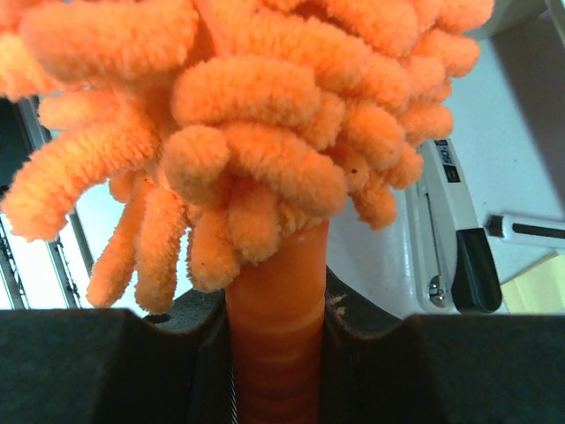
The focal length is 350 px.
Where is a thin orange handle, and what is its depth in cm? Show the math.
Pixel: (275, 327)
Endpoints: (228, 319), (322, 324)
Apparent size = sqrt((322 - 228)**2 + (324 - 319)**2) = 94 px
Real size ~ 2.2 cm
Distance from the camera = focal length * real size / apparent size = 350 * 2.2 / 94 = 8.2 cm
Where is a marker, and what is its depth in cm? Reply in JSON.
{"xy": [530, 231], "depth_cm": 33.4}
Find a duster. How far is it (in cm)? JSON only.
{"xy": [256, 132], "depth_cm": 5.5}
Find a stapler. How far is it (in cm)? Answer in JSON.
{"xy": [450, 221], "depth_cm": 27.0}
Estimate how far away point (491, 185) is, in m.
0.341
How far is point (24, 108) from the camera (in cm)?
24.2
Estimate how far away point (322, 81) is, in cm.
5.5
